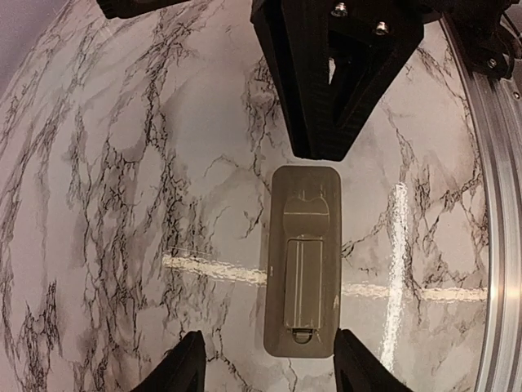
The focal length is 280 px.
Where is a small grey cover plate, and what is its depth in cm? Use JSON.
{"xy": [303, 285], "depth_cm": 16.5}
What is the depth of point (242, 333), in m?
0.18
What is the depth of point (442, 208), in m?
0.19
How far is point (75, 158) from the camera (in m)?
0.24
